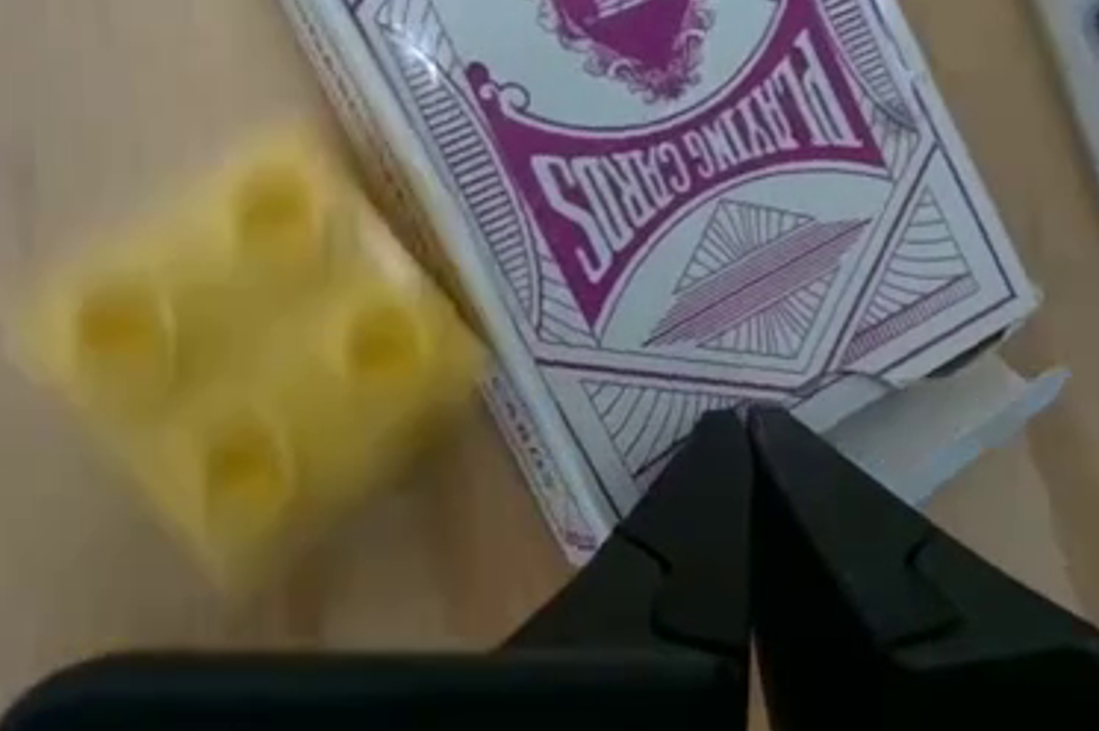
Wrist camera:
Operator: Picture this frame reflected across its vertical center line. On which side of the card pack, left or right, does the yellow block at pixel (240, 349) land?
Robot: right
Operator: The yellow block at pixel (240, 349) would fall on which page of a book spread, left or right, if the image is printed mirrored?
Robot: right
